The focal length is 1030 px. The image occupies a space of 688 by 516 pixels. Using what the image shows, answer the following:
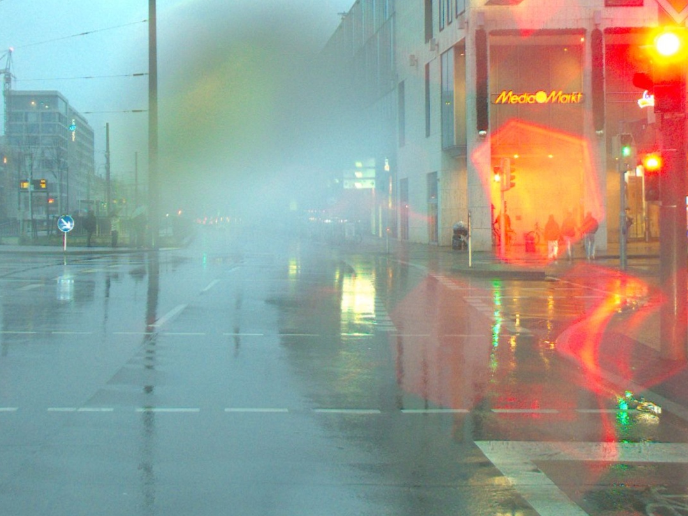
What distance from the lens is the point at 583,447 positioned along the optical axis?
6.98 metres

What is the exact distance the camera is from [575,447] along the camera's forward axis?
6965mm

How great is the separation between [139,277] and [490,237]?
15403 mm

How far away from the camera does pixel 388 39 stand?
55997 mm

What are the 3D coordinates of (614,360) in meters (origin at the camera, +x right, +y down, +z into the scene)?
(2.81, 1.01, 10.97)

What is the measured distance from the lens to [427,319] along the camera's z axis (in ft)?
180

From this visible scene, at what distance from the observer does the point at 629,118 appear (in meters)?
11.1

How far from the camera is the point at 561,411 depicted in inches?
324

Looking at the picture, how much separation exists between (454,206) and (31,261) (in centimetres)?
2190

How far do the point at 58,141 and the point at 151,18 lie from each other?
9176 millimetres

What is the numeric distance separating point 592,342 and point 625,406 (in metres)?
3.70

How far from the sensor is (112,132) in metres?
38.8

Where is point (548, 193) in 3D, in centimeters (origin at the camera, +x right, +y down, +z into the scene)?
(1019, -308, 5204)

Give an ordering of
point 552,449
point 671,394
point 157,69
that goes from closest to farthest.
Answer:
point 552,449
point 671,394
point 157,69

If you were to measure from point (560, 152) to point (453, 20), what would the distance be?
787cm

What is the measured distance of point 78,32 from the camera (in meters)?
38.0

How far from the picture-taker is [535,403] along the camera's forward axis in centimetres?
856

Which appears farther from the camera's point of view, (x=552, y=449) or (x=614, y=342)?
(x=614, y=342)

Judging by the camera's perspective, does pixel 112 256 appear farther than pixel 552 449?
Yes

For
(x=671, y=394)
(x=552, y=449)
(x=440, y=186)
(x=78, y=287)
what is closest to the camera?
(x=552, y=449)

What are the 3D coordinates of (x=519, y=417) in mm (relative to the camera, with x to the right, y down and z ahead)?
(1317, 1138, 7874)

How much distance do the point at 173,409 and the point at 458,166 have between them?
44330mm

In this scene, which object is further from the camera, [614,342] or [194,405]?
[614,342]
